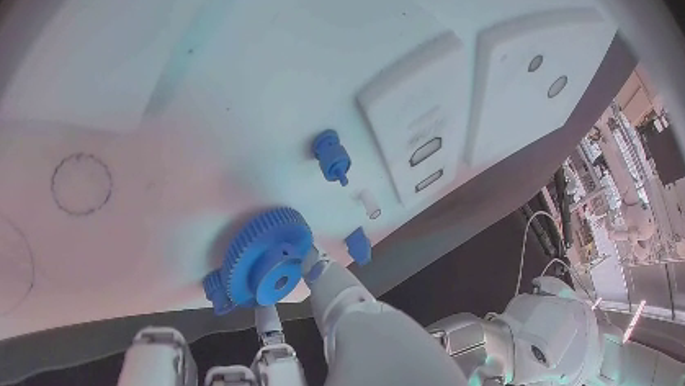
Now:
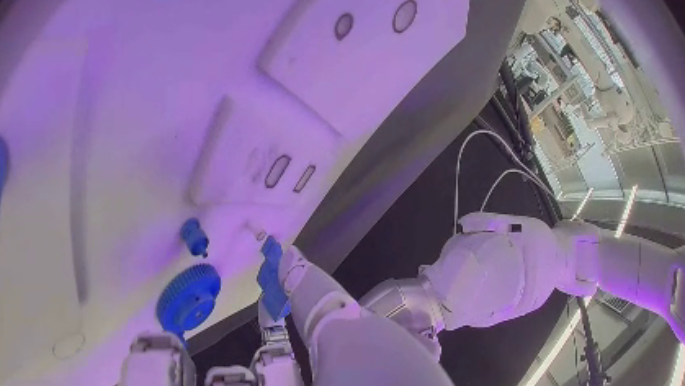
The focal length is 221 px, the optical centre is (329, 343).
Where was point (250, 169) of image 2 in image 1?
[417, 127]
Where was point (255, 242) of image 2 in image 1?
[349, 227]
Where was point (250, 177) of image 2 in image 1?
[409, 138]
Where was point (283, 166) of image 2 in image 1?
[431, 150]
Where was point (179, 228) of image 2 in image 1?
[322, 131]
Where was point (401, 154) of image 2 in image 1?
[472, 210]
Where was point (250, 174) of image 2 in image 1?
[414, 133]
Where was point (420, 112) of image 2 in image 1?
[507, 175]
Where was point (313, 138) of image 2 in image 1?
[458, 143]
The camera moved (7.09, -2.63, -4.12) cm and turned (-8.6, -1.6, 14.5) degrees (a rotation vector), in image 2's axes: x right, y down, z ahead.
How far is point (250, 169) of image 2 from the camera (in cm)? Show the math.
In image 1: (417, 127)
Lens distortion: too large to triangulate
Depth ≈ 11.4 cm
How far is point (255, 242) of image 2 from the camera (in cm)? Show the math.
In image 1: (349, 227)
Lens distortion: too large to triangulate
Depth ≈ 20.4 cm
